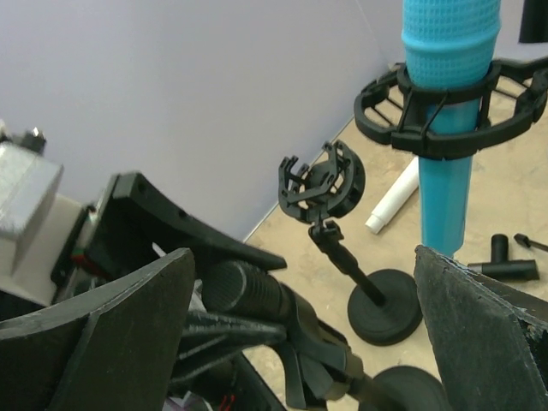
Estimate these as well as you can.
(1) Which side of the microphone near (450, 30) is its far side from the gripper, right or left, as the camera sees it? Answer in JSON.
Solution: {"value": "right"}
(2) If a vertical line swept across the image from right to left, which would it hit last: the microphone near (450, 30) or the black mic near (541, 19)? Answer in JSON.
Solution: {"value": "the microphone"}
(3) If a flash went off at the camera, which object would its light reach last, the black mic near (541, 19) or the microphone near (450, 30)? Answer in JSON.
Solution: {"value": "the black mic"}
